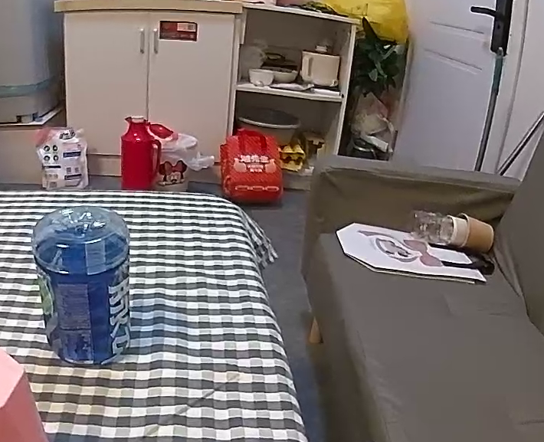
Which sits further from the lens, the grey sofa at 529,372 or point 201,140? point 201,140
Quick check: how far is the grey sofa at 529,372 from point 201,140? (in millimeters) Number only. 1577
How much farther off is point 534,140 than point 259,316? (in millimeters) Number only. 763
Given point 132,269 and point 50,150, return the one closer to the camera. point 132,269
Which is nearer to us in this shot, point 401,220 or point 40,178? point 401,220
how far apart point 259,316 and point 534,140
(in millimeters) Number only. 1138
